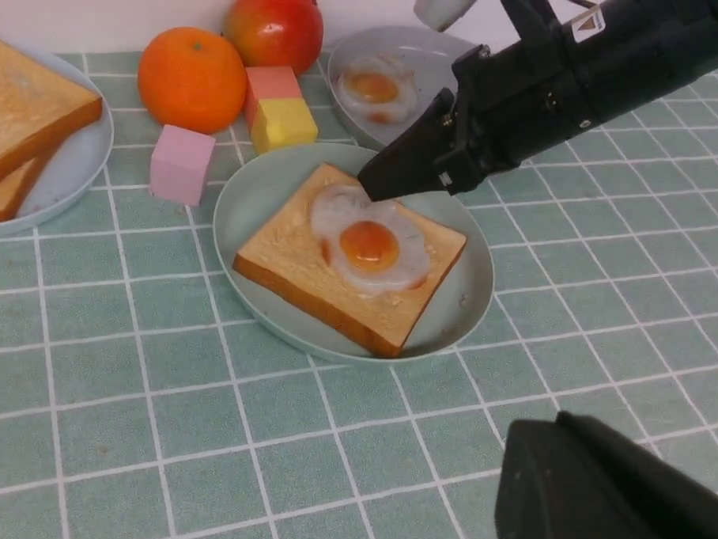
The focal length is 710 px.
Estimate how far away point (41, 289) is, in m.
0.428
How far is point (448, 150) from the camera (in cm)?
38.9
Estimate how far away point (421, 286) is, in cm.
45.0
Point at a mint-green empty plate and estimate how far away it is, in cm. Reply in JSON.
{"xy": [247, 197], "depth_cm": 50.2}
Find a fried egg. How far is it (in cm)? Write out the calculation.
Position in the image: (371, 246)
Opposite edges: (319, 191), (415, 287)
Apparent size = √((415 - 319)² + (287 - 191)²) = 136 px
Physical size ≈ 8.9 cm
Depth = focal length · physical size / apparent size = 710 · 8.9 / 136 = 46.5 cm
